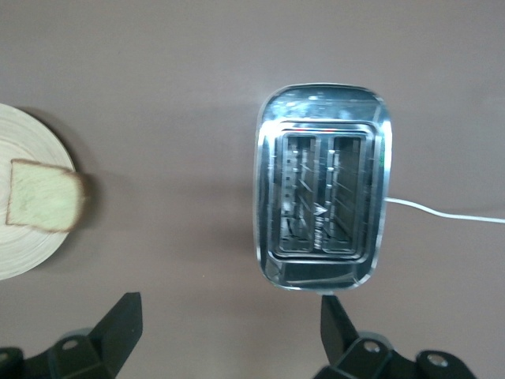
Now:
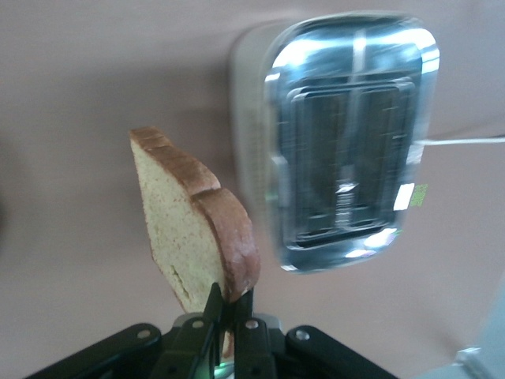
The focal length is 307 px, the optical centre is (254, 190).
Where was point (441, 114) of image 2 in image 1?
[453, 188]
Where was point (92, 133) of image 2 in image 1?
[153, 161]
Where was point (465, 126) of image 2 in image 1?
[483, 204]
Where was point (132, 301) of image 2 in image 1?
[150, 311]
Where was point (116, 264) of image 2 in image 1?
[145, 271]
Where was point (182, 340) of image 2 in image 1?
on the gripper
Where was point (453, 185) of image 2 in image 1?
[477, 265]
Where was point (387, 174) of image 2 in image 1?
[360, 208]
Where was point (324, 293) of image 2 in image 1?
hidden
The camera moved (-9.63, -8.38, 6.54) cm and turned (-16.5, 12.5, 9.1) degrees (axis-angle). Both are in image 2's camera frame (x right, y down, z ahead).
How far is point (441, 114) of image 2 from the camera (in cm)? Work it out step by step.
Match in image 1: (453, 188)
Lens distortion: small
With the camera's turn undone = (453, 188) rotated by (16.5, -12.5, -9.1) degrees = (367, 77)
Disparity in x = 367 − 441 = -74 px
Pixels from centre = 367 − 254 = 113 px
Depth = (focal length × move right − pixels from centre × move ahead) / disparity = (307 × (-9.63) − 113 × 6.54) / (-74) = (-2956.41 − 739.02) / (-74) = -3695.43 / (-74) = 49.9 cm
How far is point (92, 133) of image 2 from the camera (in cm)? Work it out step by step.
Match in image 1: (153, 161)
Lens distortion: small
With the camera's turn undone = (153, 161) rotated by (16.5, -12.5, -9.1) degrees = (49, 84)
Disparity in y = 84 − 133 = -49 px
Pixels from centre = 84 − 190 = -106 px
Depth = (focal length × move down − pixels from centre × move ahead) / disparity = (307 × (-8.38) − (-106) × 6.54) / (-49) = (-2572.66 − (-693.24)) / (-49) = -1879.42 / (-49) = 38.4 cm
